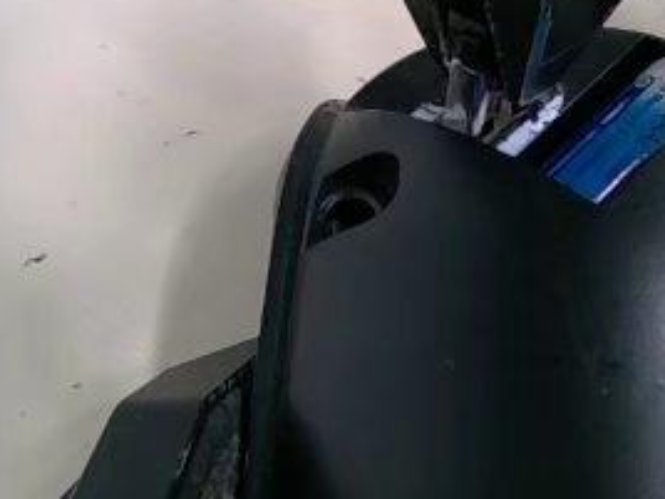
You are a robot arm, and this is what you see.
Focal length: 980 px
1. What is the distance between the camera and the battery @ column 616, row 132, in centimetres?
Estimated at 9.4 centimetres.
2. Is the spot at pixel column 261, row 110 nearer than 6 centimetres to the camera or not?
No
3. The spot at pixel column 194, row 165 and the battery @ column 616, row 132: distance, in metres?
Looks like 0.057 metres.
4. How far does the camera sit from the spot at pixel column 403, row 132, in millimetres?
Roughly 88 millimetres from the viewpoint.
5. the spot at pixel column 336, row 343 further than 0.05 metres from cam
Yes
